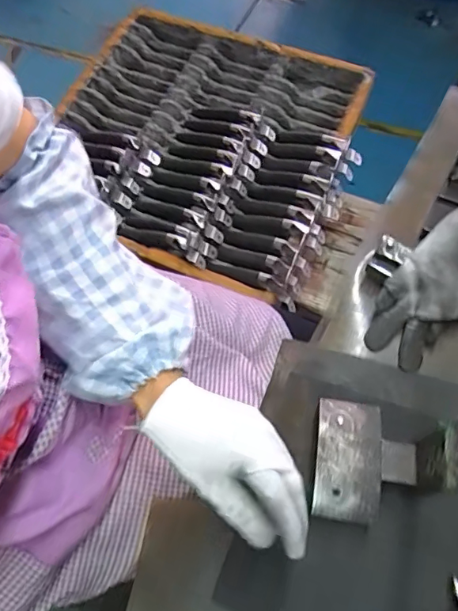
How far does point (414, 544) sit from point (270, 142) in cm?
70.1

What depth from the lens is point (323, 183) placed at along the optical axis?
833 millimetres

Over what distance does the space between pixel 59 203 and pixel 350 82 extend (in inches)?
31.73

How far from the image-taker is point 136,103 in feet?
3.19

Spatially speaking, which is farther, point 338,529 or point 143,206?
point 143,206

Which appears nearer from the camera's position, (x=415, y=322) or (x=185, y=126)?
(x=415, y=322)

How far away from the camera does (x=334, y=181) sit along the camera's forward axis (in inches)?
32.68

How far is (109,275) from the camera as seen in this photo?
0.38 metres

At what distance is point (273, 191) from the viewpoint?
862mm

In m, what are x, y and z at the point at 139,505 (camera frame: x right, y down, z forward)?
(-0.086, 0.192, 0.487)

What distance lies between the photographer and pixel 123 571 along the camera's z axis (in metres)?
0.48

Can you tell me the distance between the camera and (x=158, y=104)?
3.182 ft

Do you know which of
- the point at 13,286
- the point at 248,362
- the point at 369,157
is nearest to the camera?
the point at 13,286

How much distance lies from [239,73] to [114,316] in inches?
31.94

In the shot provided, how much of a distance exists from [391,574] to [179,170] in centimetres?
70.3

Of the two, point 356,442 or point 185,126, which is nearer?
point 356,442

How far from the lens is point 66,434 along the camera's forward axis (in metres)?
0.42

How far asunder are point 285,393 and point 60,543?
0.24 metres

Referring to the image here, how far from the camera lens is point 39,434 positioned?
1.294ft

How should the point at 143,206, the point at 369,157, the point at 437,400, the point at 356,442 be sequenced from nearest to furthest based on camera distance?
the point at 356,442, the point at 437,400, the point at 143,206, the point at 369,157

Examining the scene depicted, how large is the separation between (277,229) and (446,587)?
54.4 cm

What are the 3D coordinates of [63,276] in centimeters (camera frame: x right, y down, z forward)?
(-12.7, -2.2, 37.5)

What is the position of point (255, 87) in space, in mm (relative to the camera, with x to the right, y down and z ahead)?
(55, -444, 983)
